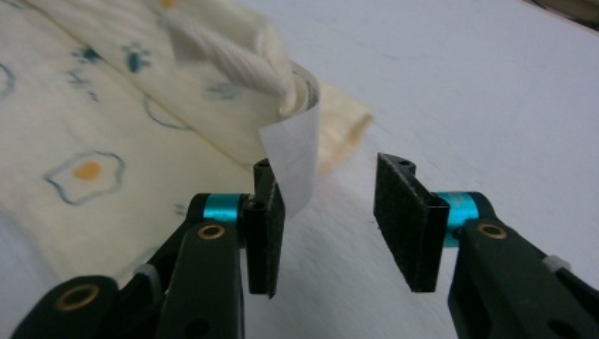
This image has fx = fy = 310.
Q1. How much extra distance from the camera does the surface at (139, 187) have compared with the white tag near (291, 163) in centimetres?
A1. 4.3 cm

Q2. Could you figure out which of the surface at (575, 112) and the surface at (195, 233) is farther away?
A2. the surface at (575, 112)

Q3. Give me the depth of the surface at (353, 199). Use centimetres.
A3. 14.6 cm

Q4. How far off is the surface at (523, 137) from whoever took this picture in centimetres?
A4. 18.7 cm

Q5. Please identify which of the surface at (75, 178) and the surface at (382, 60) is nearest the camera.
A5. the surface at (75, 178)

